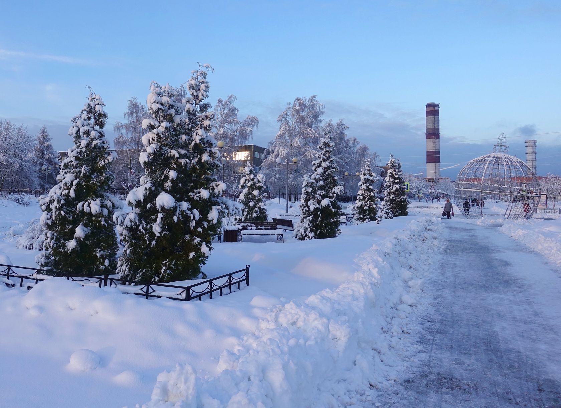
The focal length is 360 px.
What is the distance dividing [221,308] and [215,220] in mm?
3150

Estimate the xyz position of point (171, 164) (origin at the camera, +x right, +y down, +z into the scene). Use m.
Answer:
(-3.02, -1.10, 9.88)

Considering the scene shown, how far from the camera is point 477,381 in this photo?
17.4ft

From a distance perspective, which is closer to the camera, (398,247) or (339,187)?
(398,247)

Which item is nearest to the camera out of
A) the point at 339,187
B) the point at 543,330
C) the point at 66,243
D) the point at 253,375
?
the point at 253,375

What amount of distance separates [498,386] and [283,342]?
10.4 feet

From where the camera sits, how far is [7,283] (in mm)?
9094

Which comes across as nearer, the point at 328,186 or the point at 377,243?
the point at 377,243

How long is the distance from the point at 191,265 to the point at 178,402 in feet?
19.7

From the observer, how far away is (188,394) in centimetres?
379

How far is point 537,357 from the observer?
6.05 m

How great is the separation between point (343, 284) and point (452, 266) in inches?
262

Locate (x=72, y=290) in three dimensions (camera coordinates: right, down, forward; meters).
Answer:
(-4.13, 1.71, 7.11)

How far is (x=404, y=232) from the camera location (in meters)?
18.7

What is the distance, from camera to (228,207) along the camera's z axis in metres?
10.3

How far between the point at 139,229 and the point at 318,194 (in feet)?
37.7

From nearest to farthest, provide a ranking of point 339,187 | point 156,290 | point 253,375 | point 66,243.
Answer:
point 253,375
point 156,290
point 66,243
point 339,187

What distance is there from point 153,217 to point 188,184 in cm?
129

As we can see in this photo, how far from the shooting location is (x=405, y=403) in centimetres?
482

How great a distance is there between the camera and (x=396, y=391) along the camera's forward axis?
16.8ft

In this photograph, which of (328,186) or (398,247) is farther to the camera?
(328,186)

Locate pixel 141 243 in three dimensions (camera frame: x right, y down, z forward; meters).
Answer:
(-3.69, 1.05, 9.51)

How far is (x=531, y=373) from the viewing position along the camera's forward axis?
552 centimetres
